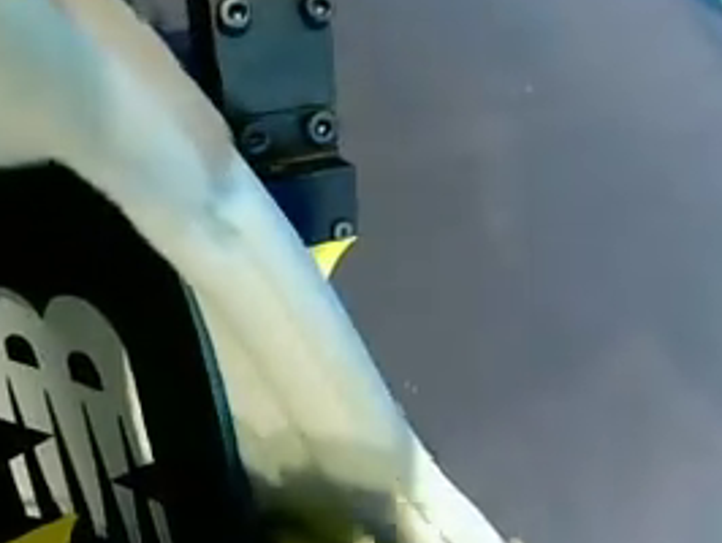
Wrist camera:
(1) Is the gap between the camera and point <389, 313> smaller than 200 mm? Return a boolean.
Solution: true
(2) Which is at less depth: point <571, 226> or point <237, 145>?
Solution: point <237, 145>
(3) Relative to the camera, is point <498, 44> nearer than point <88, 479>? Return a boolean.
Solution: false
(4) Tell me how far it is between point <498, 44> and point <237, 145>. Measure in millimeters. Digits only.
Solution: 142
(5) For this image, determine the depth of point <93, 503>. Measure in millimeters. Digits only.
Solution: 96
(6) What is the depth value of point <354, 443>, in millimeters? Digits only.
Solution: 81
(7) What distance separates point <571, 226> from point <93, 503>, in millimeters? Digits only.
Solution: 167
